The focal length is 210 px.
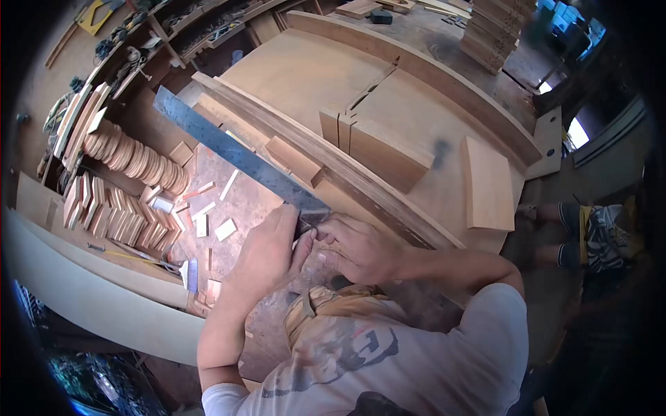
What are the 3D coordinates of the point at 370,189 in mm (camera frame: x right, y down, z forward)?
(75, -30, 433)

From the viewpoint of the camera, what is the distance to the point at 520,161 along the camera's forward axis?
21.07 inches

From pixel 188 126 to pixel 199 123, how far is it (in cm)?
1.4

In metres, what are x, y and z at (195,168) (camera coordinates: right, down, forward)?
(-1.190, -0.306, 1.551)

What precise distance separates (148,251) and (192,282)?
0.471 metres

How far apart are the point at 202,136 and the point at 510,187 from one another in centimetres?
76.0

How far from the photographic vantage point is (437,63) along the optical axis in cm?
54.1

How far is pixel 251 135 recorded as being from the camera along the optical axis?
60.0 centimetres

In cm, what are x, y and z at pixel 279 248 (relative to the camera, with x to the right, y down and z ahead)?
(-6.1, 5.0, 23.4)

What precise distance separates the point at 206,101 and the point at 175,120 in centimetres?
65.6

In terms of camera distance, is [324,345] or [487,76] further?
[487,76]

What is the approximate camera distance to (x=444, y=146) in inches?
22.60

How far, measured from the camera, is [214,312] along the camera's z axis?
0.805 feet

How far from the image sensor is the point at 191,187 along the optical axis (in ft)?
5.101

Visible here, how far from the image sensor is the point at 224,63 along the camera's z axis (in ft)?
5.224

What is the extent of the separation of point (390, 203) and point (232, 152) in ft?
1.041

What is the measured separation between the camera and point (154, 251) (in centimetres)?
128.4

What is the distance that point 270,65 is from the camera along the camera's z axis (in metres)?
0.688

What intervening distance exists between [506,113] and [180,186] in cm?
214.4
